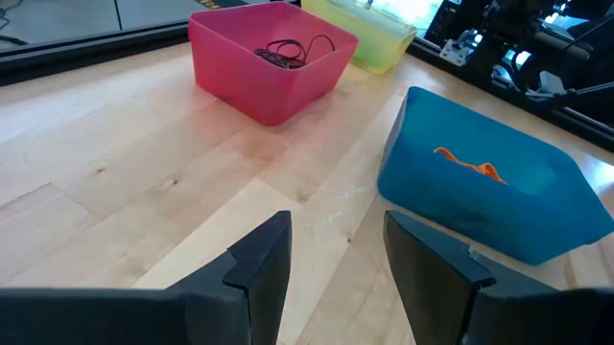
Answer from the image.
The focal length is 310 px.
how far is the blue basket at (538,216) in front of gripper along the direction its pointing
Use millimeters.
123 millimeters
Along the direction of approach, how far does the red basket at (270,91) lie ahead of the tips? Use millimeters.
200 millimeters
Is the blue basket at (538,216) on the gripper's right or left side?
Right
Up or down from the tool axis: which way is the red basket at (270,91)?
Up
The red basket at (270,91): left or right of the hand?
Left
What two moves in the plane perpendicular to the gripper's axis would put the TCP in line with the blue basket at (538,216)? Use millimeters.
Right 171 millimeters, down 58 millimeters
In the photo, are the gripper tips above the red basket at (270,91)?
No
